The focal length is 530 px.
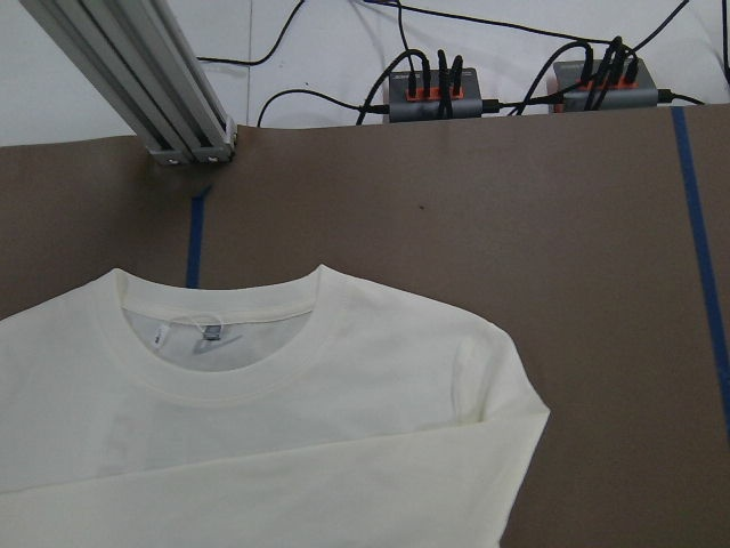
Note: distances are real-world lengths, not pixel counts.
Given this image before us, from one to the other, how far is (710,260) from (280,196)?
13.43 inches

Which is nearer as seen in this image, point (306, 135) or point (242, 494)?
point (242, 494)

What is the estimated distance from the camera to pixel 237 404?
39.4 cm

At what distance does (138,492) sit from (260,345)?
134 millimetres

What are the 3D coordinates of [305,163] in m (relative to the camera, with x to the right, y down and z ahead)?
(-0.052, -0.091, 0.443)

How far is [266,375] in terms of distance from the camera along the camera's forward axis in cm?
39.9

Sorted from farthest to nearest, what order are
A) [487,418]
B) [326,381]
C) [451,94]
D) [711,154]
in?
1. [451,94]
2. [711,154]
3. [326,381]
4. [487,418]

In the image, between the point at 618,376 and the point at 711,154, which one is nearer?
the point at 618,376

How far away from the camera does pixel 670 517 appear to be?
35.8 centimetres

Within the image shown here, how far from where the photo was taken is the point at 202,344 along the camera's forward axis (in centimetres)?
40.7

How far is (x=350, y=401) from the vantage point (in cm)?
39.0

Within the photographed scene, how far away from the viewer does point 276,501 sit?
1.223 ft

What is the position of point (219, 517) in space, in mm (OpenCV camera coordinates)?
(-103, 173, 371)

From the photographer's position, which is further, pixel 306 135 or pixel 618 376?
pixel 306 135

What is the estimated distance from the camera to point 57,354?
0.410 m

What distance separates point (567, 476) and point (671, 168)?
257 mm

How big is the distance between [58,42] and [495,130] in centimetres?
31.9

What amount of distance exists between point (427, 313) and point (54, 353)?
29.2 centimetres

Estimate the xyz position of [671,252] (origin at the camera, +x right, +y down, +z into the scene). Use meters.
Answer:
(0.236, -0.015, 0.407)

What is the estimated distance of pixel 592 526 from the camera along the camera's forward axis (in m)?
0.360

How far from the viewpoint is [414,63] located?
57.6 cm

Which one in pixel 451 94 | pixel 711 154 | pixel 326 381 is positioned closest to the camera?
pixel 326 381

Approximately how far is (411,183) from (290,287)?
5.12 inches
